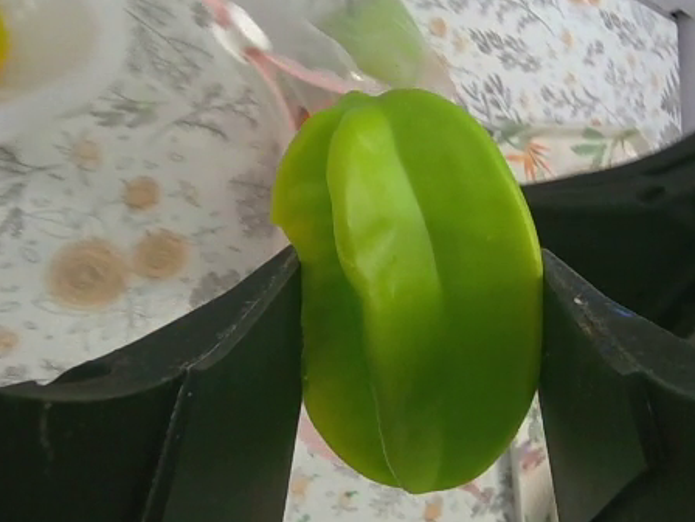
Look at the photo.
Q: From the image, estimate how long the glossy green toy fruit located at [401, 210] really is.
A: Somewhere around 82 millimeters.
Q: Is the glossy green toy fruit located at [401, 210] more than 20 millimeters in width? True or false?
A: True
